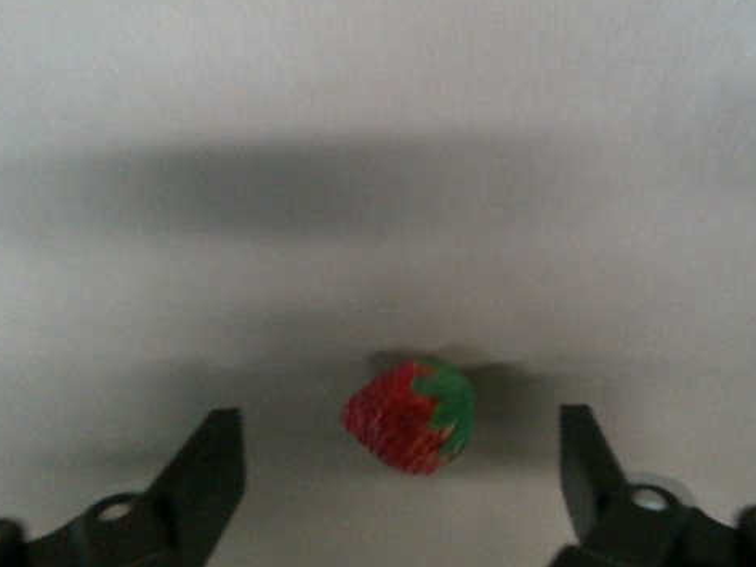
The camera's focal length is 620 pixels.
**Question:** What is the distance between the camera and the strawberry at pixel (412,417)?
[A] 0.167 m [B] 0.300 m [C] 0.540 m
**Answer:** [A]

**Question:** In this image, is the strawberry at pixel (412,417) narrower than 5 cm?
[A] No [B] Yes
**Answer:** [B]

